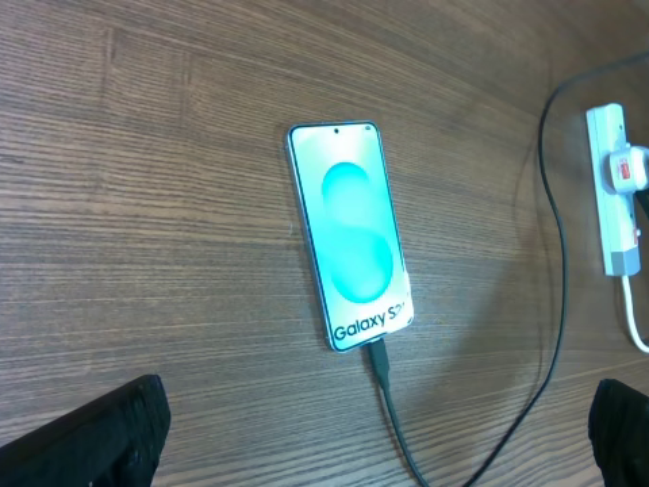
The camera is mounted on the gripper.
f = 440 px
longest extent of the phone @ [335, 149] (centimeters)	14
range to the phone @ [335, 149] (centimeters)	28
